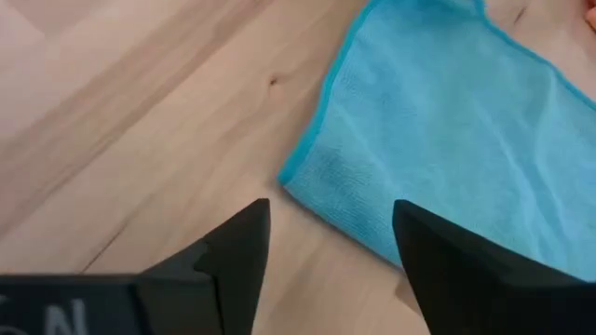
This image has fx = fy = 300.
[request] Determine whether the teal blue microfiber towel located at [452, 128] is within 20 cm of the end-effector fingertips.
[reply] Yes.
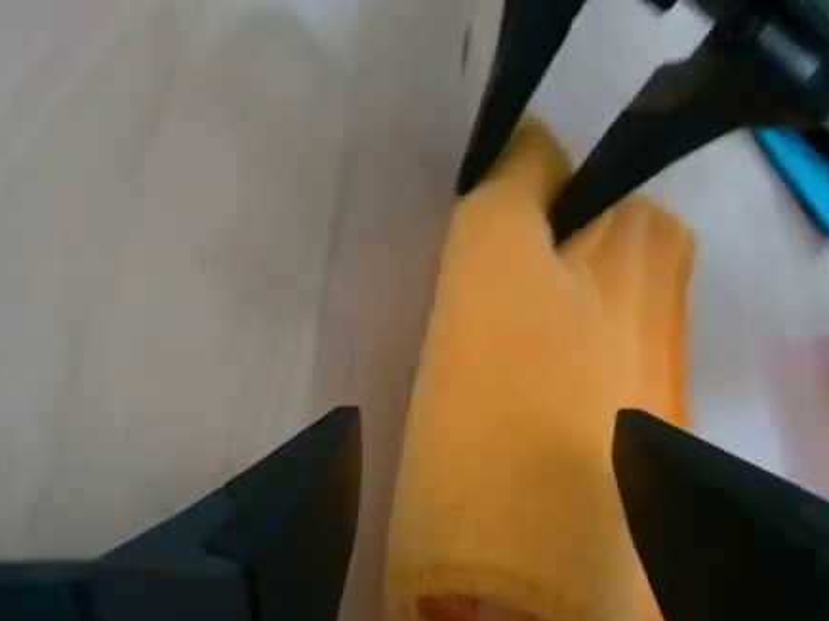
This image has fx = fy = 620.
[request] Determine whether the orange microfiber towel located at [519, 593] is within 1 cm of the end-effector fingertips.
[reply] No.
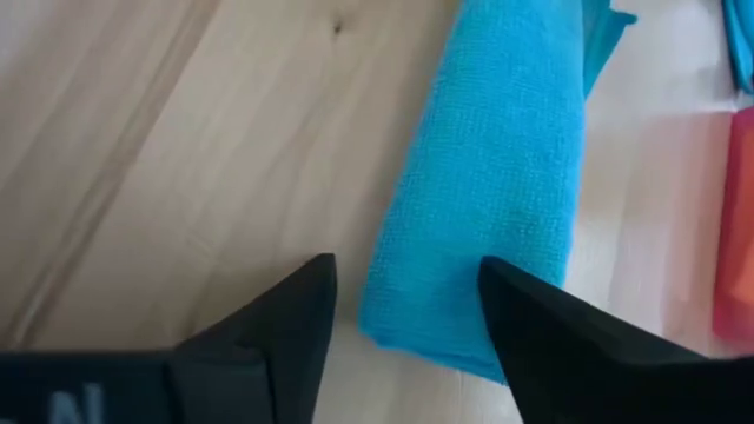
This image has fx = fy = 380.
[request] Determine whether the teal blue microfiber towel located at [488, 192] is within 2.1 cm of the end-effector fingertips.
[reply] No.
